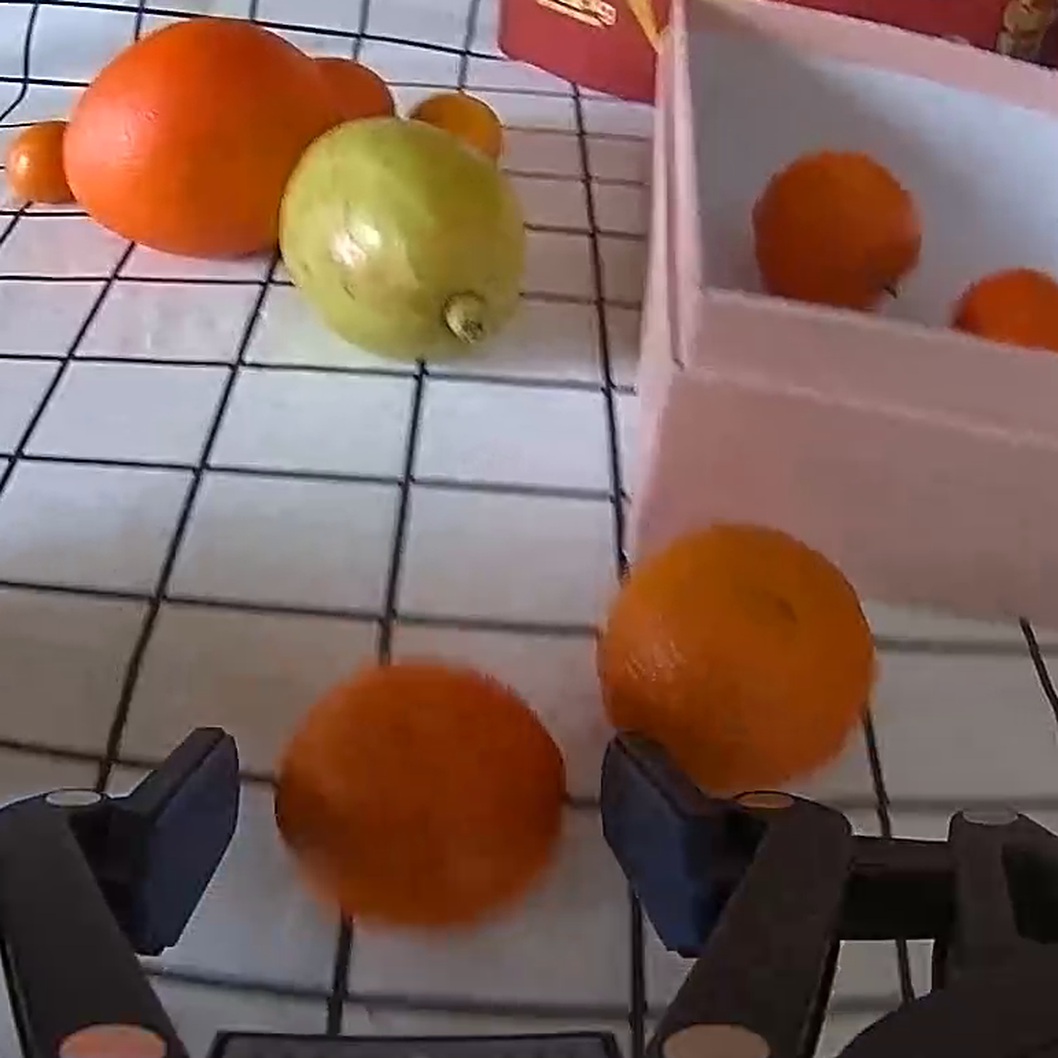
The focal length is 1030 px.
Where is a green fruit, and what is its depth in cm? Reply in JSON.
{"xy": [400, 225], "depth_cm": 22.6}
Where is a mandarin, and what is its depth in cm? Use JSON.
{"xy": [421, 782], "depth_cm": 12.4}
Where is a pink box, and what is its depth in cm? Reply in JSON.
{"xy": [964, 472], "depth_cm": 17.9}
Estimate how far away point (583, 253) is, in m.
0.305
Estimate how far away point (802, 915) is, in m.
0.072
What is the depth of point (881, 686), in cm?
19.2
